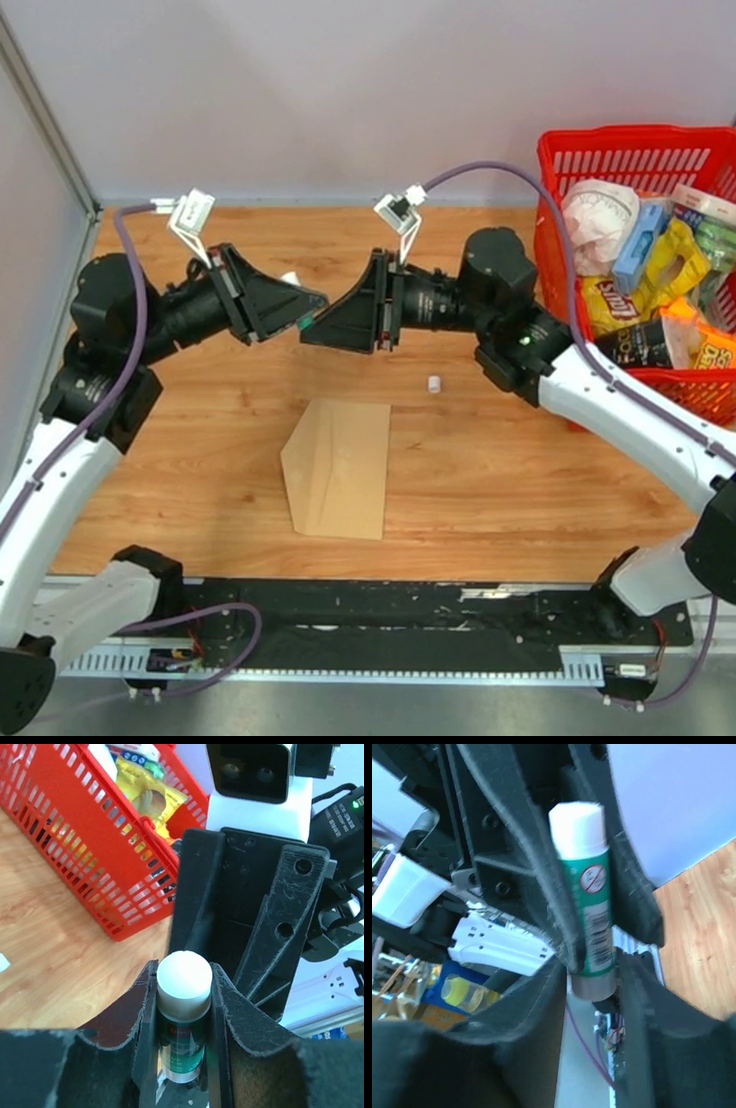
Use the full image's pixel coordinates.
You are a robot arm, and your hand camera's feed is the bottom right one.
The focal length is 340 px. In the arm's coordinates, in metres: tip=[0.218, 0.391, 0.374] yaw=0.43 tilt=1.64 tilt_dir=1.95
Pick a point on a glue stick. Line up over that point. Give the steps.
Glue stick: at (593, 912)
Going straight down, the gripper lands at: (580, 958)
Error right in the picture ≈ 0.029 m
Error up in the picture ≈ -0.007 m (as if seen from straight overhead; perspective puts the point's pixel above the landing spot)
Picture right, in the arm's axes = (cos(yaw), sin(yaw)) = (cos(0.43), sin(0.43)) = (0.909, 0.417)
Picture up, in the arm's axes = (-sin(yaw), cos(yaw)) = (-0.417, 0.909)
Move = error right × picture right + error up × picture up = 0.029 × (0.909, 0.417) + (-0.007) × (-0.417, 0.909) = (0.029, 0.006) m
Target = tip + move = (0.218, 0.391) + (0.029, 0.006) = (0.247, 0.397) m
Distance to move = √(0.029² + 0.006²) = 0.030 m
Lined up before the move (within 0.02 m)? 0.030 ≥ 0.02, so no
